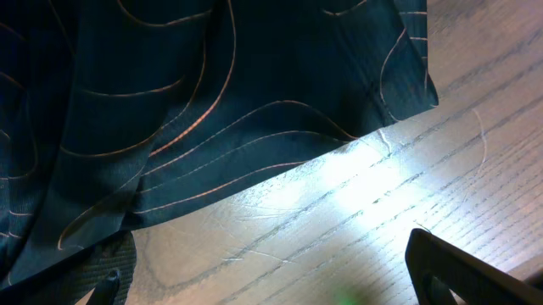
Along the gripper's forward direction, how far do the fingertips have left to the patterned cloth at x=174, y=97 in metres? A rough figure will do. Just the number. 0.01
Using the camera on my hand, how far up or down is the patterned cloth from where I point in metres? A rough figure will do. Just the number. Use signs: + is down. -0.05
Q: lateral offset of the patterned cloth from the end effector's fingertips. Measure in metres. A rough figure will do. Just the number. Use signs: + is right. -0.03
